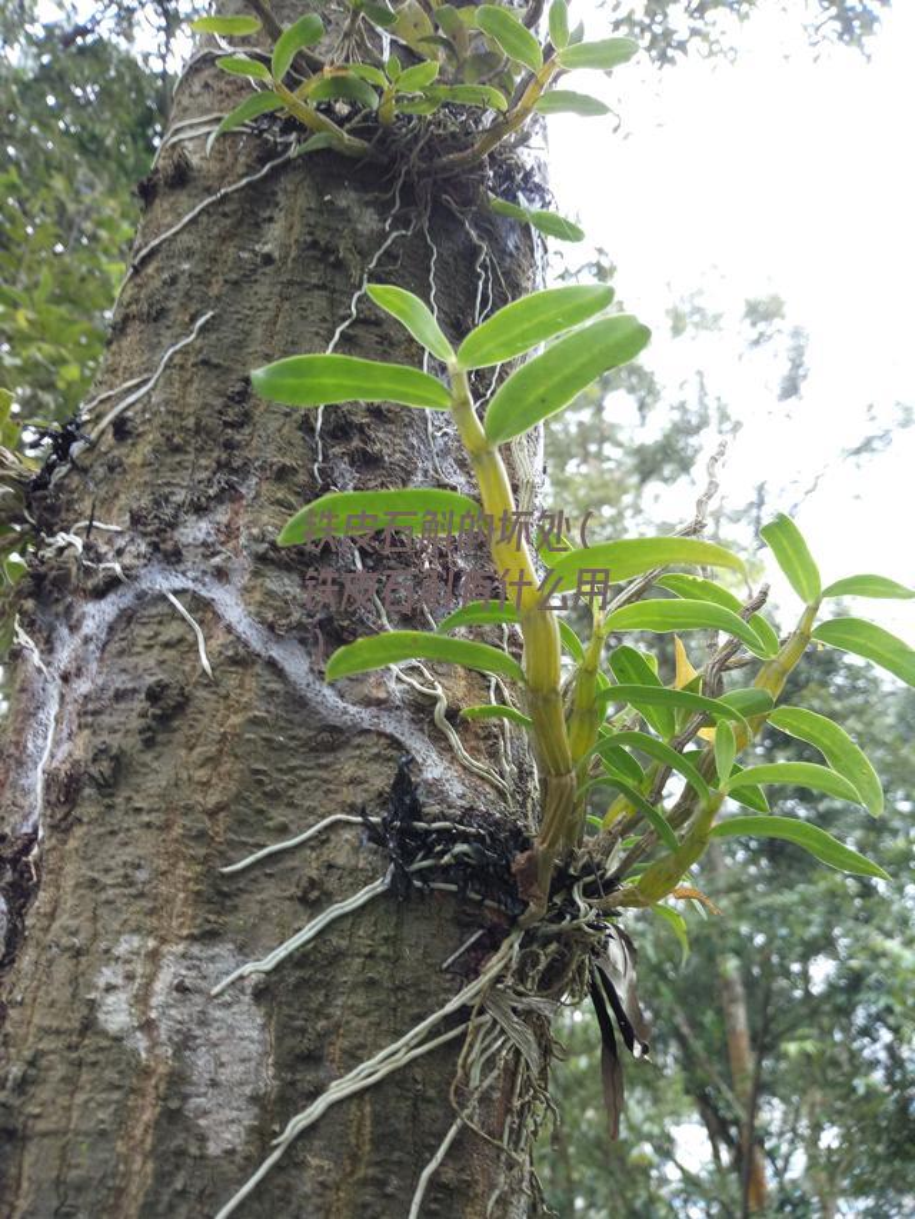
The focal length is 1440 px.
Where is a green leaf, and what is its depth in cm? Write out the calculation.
Position in the image: (371, 509)
Endpoints: (283, 526), (471, 499)
Size in pixels = sqrt((471 - 283)^2 + (526 - 499)^2) = 190 px
Physical size: about 6.9 cm
Distance = focal length * physical size / size in pixels = 1440 * 6.9 / 190 = 52.3 cm
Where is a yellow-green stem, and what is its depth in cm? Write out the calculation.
Position in the image: (529, 622)
Endpoints: (465, 373), (568, 845)
Size in pixels = sqrt((568 - 465)^2 + (845 - 373)^2) = 483 px
Physical size: about 18.2 cm
Distance = focal length * physical size / size in pixels = 1440 * 18.2 / 483 = 54.3 cm
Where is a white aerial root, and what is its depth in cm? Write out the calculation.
Position in the image: (385, 1063)
Endpoints: (216, 1215), (519, 935)
Size in pixels = sqrt((519 - 216)^2 + (1215 - 935)^2) = 413 px
Physical size: about 16.4 cm
Distance = focal length * physical size / size in pixels = 1440 * 16.4 / 413 = 57.2 cm
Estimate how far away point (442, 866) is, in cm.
61.8
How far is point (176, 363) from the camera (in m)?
0.749
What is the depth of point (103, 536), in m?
0.699
